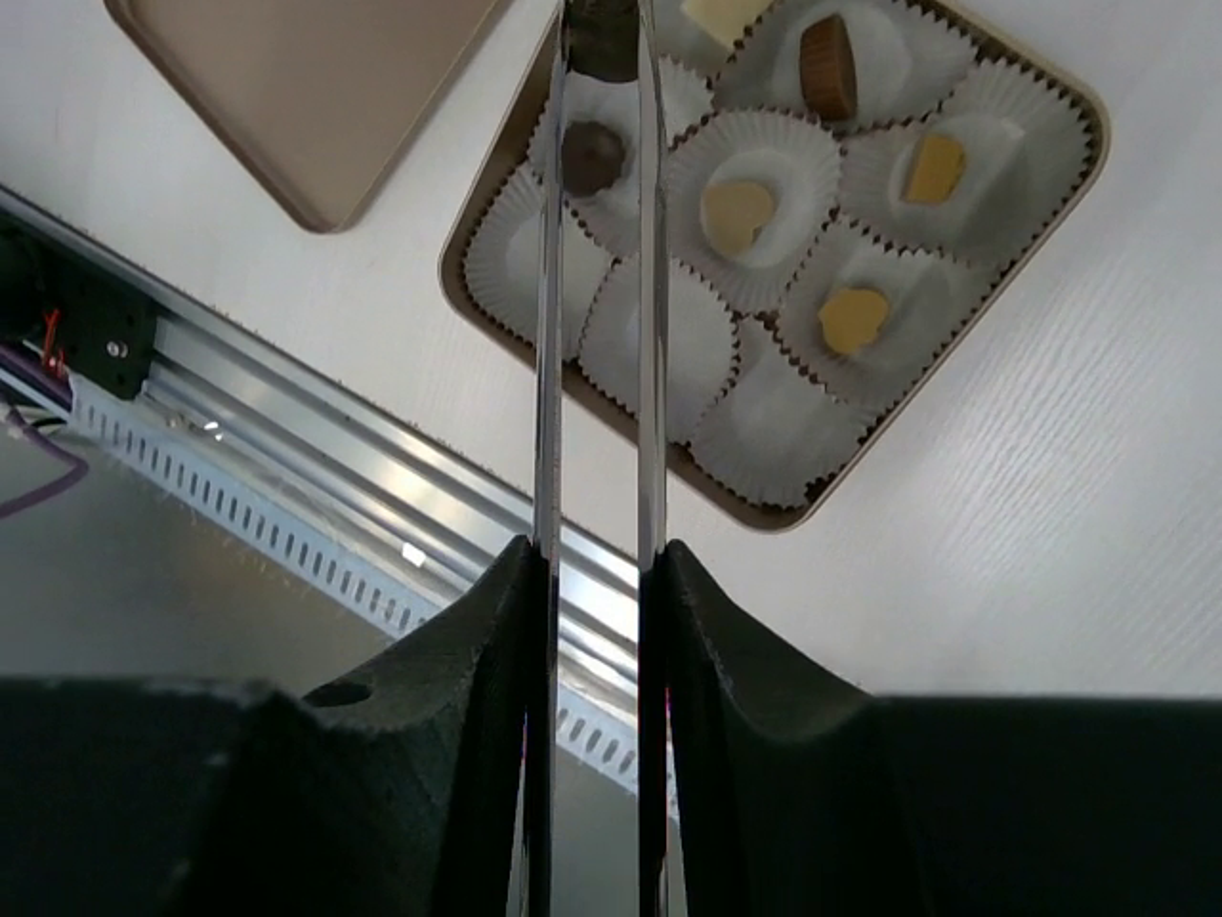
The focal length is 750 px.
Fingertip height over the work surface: 20.4 centimetres
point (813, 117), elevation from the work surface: 2.5 centimetres
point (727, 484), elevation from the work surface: 3.4 centimetres
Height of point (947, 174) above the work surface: 2.2 centimetres
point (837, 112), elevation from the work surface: 2.2 centimetres
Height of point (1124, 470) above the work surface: 0.0 centimetres
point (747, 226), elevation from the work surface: 2.0 centimetres
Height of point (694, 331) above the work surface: 3.1 centimetres
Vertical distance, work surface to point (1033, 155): 2.0 centimetres
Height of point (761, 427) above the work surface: 3.0 centimetres
